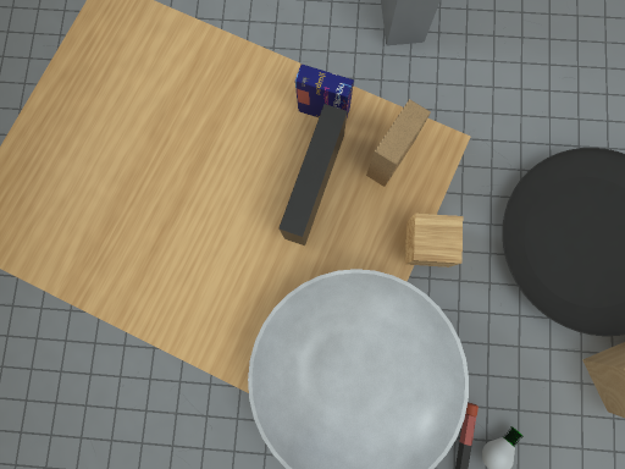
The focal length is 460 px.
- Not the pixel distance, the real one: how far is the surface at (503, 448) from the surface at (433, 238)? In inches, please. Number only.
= 7.0
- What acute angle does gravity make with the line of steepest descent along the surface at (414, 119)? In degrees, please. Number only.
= 90
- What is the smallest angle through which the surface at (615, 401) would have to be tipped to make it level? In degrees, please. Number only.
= 90
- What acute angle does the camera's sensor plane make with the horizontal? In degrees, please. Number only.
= 9
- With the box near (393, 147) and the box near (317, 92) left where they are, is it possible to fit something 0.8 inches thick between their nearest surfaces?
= Yes.
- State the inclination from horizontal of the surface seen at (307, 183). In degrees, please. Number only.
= 0
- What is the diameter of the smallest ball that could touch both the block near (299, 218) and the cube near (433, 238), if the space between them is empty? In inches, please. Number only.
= 3.2
